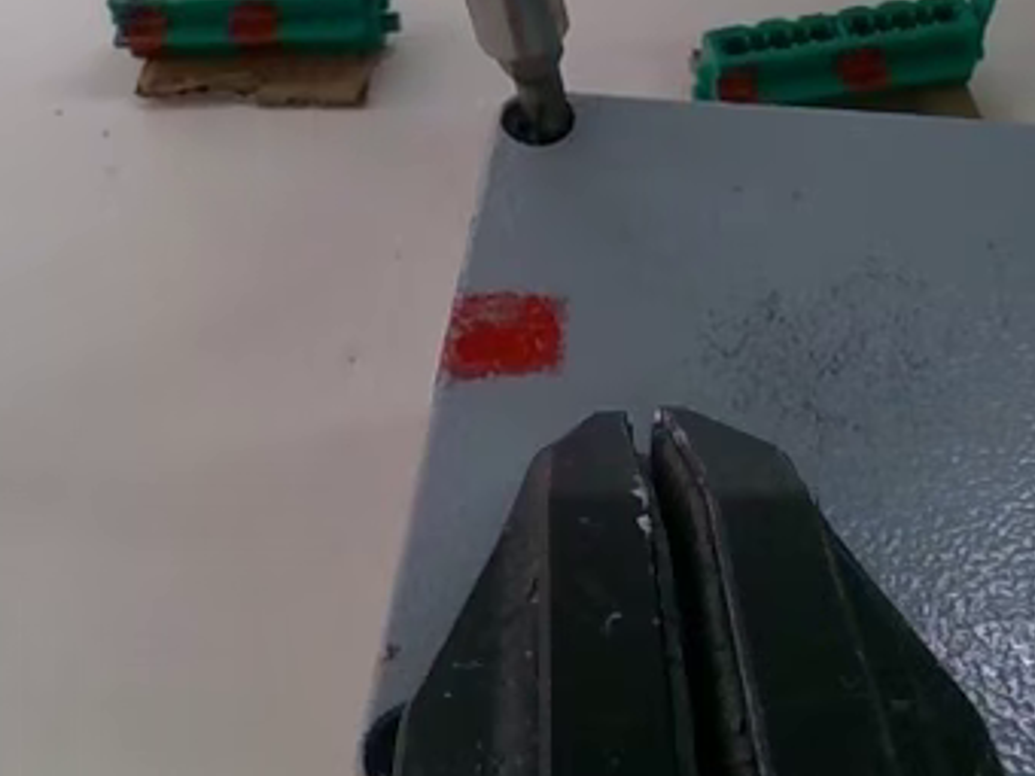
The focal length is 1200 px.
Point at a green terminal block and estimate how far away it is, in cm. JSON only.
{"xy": [902, 41], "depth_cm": 17.1}
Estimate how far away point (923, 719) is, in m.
0.061
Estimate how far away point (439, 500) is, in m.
0.101
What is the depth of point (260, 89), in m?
0.191
